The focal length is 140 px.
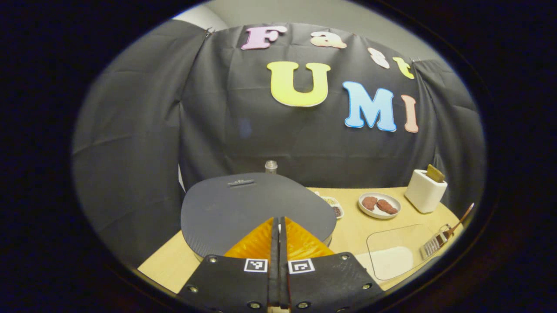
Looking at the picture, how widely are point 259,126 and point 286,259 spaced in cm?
71.6

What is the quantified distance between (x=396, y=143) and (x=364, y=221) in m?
0.64

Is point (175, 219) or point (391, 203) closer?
point (391, 203)

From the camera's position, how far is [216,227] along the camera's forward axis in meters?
0.16

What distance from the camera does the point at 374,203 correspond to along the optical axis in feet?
1.69

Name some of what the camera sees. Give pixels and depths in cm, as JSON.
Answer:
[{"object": "rice cooker", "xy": [256, 208], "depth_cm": 20.5}]

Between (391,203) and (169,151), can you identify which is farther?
(169,151)

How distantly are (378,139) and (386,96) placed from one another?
0.35 metres

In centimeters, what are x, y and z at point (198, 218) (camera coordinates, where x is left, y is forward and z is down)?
(12.0, 16.6, 10.5)

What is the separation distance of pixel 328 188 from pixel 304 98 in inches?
23.87

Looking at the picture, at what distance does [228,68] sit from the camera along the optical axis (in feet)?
2.23

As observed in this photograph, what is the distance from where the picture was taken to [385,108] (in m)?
0.64

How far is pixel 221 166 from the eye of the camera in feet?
2.67

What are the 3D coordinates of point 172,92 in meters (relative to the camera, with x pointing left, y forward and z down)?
(0.671, 0.598, -0.467)

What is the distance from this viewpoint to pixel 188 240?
0.397ft

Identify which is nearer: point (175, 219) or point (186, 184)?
point (175, 219)

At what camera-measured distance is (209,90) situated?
27.65 inches

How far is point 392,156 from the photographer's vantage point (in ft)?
2.28
